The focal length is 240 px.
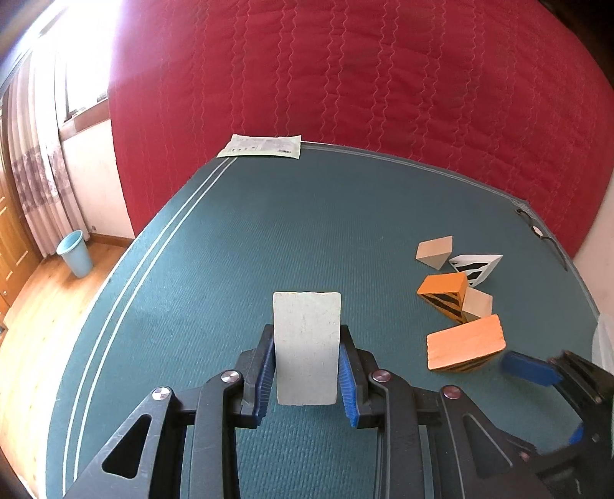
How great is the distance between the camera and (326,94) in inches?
15.07

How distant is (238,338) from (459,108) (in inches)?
22.84

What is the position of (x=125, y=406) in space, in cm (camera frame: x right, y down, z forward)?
(-12.3, 9.2, 10.4)

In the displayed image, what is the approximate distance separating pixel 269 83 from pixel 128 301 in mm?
469

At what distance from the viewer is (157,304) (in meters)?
0.163

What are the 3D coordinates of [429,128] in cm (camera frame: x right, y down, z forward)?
(26.2, -30.6, 39.6)

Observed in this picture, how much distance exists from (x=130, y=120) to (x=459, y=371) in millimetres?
828

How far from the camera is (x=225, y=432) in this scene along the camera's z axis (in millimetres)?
53

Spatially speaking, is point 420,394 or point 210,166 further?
point 210,166

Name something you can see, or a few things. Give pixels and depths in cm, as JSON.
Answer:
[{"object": "mat", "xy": [268, 230], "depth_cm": 23.4}]

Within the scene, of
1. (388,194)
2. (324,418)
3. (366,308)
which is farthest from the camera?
(388,194)

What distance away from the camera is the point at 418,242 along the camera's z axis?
24.2 centimetres

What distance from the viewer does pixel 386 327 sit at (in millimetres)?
168

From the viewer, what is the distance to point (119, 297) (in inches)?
6.35

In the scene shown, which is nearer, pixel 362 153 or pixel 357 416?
pixel 357 416

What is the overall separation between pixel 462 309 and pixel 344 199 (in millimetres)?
194

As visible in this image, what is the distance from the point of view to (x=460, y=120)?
0.365 m

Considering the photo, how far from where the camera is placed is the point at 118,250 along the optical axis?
4.017 feet
